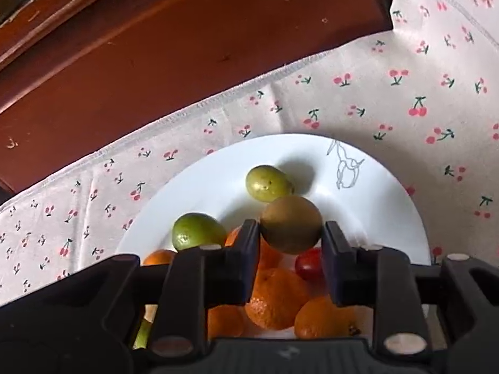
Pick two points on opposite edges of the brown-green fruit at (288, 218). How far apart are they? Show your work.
Real span ≈ 2.2 cm
Endpoints: (277, 199), (306, 250)
Span in pixels = sqrt((306 - 277)^2 + (250 - 199)^2) = 59 px
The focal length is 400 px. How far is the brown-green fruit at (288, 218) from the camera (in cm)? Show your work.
Depth = focal length * real span / span in pixels = 400 * 2.2 / 59 = 14.9 cm
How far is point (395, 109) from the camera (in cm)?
26.7
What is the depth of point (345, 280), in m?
0.093
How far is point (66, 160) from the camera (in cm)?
35.1
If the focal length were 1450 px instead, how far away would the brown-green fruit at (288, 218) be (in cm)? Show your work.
Depth = focal length * real span / span in pixels = 1450 * 2.2 / 59 = 54.1 cm
